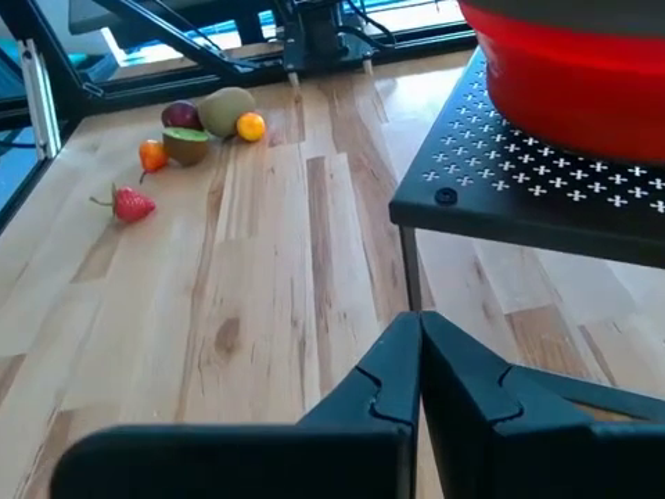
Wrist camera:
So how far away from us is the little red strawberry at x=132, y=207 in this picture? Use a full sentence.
The little red strawberry at x=132, y=207 has a depth from the camera of 45.6 cm.
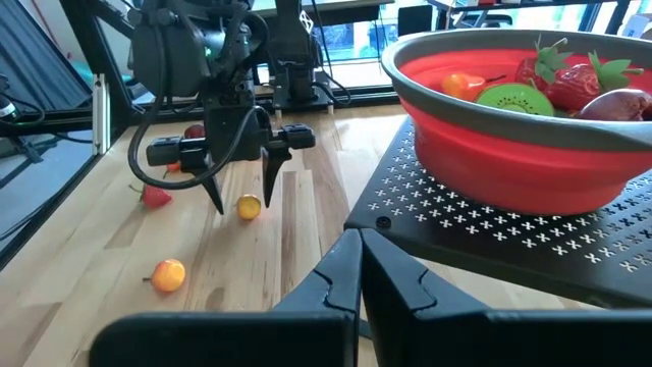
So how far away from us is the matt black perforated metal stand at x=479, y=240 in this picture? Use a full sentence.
The matt black perforated metal stand at x=479, y=240 has a depth from the camera of 19.8 cm.
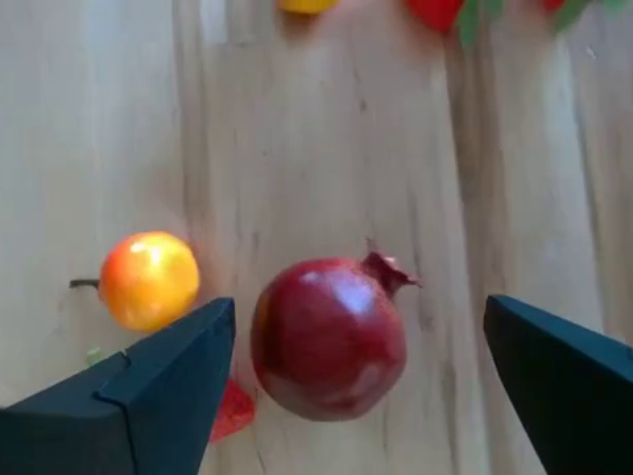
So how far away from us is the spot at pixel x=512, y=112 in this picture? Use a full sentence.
The spot at pixel x=512, y=112 has a depth from the camera of 15.0 cm.
